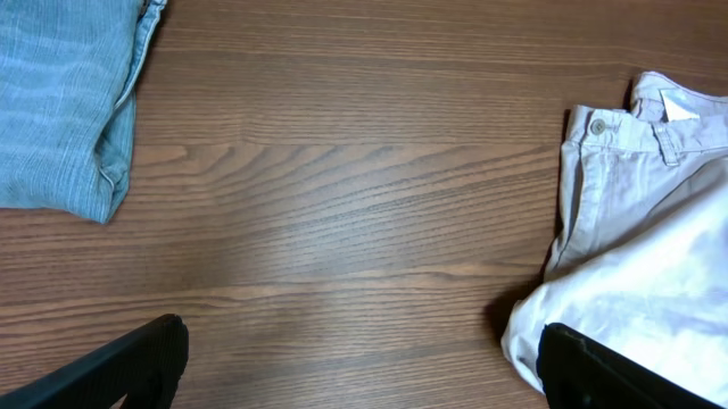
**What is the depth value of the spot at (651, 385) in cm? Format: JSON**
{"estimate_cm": 6.2}

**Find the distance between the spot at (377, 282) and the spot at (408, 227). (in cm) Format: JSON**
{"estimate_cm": 6.0}

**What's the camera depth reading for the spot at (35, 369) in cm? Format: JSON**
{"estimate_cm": 27.3}

